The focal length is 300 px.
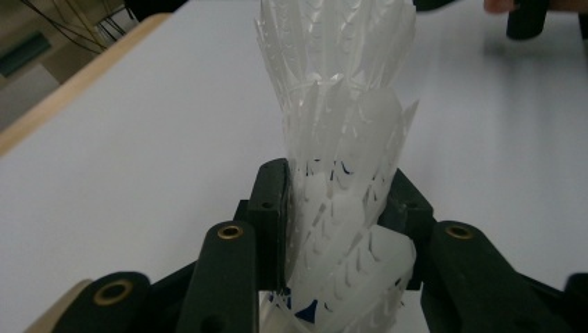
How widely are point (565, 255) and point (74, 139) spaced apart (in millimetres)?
413

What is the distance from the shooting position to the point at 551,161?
0.193 m

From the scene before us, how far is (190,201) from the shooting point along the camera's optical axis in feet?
0.764

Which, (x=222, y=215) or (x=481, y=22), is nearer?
(x=222, y=215)

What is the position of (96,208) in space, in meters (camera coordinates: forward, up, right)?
(0.247, -0.035, -0.164)

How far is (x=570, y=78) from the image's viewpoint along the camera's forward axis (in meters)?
0.231

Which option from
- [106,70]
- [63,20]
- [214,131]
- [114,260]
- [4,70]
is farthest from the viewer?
[63,20]

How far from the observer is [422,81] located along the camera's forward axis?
0.863ft

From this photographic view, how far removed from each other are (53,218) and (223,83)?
0.196 metres

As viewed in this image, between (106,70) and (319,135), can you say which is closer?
(319,135)

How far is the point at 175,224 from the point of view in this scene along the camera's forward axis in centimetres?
22.3

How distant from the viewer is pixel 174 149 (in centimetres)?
27.4

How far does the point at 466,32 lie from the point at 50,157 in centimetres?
43.2

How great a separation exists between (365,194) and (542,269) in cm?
14.6

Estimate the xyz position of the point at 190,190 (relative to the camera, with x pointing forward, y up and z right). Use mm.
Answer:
(239, -19, -83)

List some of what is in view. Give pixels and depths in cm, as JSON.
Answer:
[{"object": "shuttlecock", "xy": [343, 138], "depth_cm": 8.0}]

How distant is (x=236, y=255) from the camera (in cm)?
6.3

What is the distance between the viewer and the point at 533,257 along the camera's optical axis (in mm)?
162
